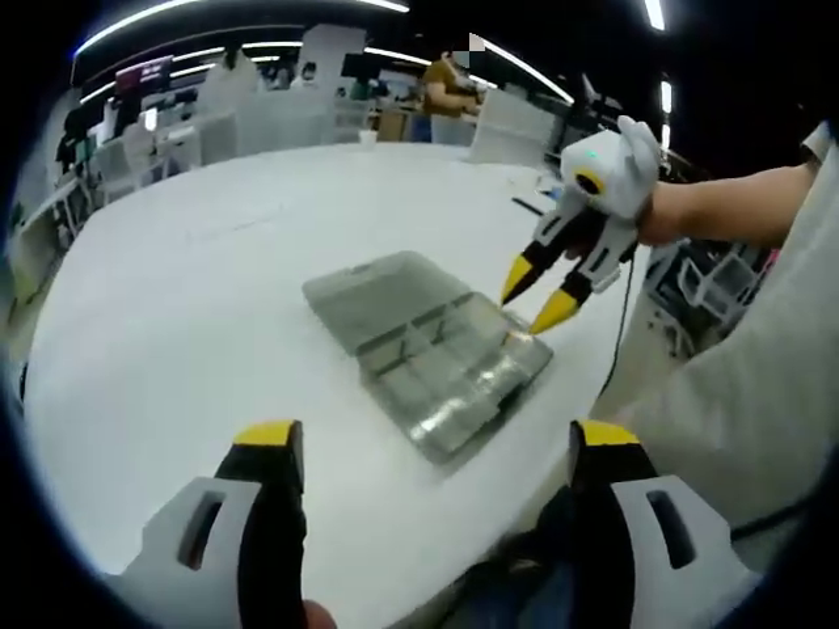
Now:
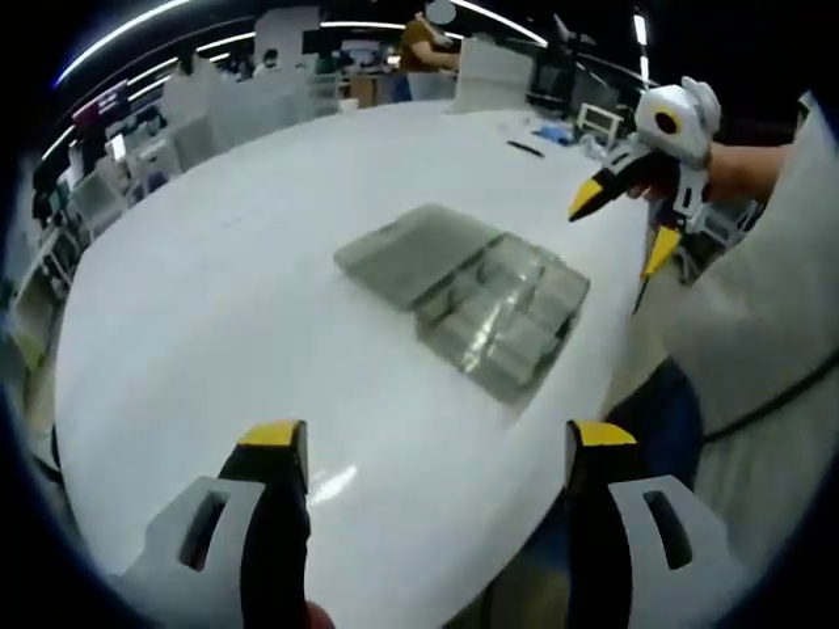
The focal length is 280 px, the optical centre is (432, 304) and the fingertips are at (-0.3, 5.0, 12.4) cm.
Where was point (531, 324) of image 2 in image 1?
[479, 389]
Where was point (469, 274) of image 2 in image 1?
[424, 330]
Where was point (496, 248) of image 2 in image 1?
[461, 306]
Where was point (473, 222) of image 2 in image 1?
[446, 276]
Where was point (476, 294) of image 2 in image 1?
[426, 350]
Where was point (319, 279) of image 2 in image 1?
[284, 306]
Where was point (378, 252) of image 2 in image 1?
[343, 291]
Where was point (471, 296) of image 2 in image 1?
[421, 352]
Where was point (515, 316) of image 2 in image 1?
[465, 379]
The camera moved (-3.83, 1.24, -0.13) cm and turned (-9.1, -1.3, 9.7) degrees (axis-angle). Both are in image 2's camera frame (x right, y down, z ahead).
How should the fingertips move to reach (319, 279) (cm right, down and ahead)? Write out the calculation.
In image 1: (284, 306)
Lens distortion: too large to triangulate
Depth by eye ≈ 30.3 cm
Right of the camera ≈ -13.1 cm
Down from the camera ≈ -2.9 cm
Offset = (right, down, depth) - fingertips = (-13.1, -2.9, 30.3) - (-0.3, 5.0, 12.4) = (-12.8, -7.9, 17.9) cm
Is that point where the fingertips would close? no
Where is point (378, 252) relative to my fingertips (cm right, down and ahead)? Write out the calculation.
In image 1: (343, 291)
Lens distortion: small
Without the rotation = (343, 291) rotated by (9.1, 1.3, -9.7) degrees = (344, 261)
Disparity in x = 344 - 378 = -34 px
Pixels from centre = 344 - 432 = -88 px
Depth = (focal length × move right - pixels from centre × move ahead) / disparity = (280 × (-3.83) - (-88) × (-0.13)) / (-34) = (-1072.4 - 11.44) / (-34) = -1083.84 / (-34) = 31.9 cm
Right of the camera ≈ -6.4 cm
Down from the camera ≈ -6.1 cm
Offset = (right, down, depth) - fingertips = (-6.4, -6.1, 31.9) - (-0.3, 5.0, 12.4) = (-6.1, -11.1, 19.5) cm
Is that point where the fingertips would close? no
